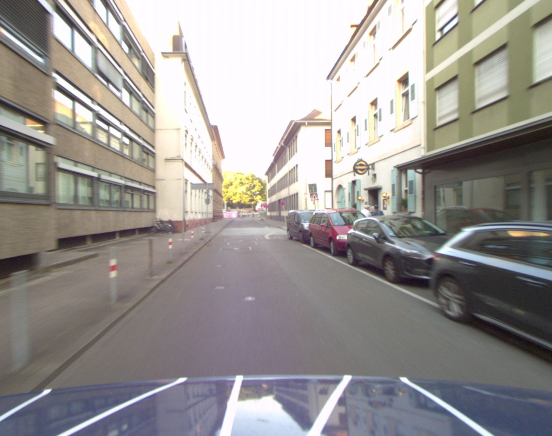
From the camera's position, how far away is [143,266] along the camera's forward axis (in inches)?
382

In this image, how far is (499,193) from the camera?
1283cm

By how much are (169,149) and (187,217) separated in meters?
5.95

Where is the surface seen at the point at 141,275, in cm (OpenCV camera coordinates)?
(-375, 157, 844)

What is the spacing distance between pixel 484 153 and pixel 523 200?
1.43 meters

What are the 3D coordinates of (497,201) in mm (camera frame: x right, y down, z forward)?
(8013, -615, 12837)

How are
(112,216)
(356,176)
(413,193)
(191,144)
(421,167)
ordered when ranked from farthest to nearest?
(191,144)
(356,176)
(112,216)
(413,193)
(421,167)

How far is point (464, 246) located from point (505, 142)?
415cm

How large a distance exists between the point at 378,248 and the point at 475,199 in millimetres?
7013

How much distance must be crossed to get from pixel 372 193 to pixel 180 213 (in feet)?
46.7

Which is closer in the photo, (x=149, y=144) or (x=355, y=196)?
(x=355, y=196)

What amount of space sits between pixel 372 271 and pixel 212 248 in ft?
27.9

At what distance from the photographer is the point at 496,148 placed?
8.25 m

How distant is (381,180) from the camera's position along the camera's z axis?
16382 millimetres

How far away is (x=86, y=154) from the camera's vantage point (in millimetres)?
12819

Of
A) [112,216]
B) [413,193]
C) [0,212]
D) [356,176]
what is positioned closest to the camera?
[0,212]

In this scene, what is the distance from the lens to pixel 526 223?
8491 millimetres

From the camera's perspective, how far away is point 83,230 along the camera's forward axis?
12.5 meters

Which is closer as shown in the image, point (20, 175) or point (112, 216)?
point (112, 216)

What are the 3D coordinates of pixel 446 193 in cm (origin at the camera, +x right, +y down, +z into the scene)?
(612, -90, 1252)

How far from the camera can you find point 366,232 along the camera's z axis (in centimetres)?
891

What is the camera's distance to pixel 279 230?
3069 centimetres
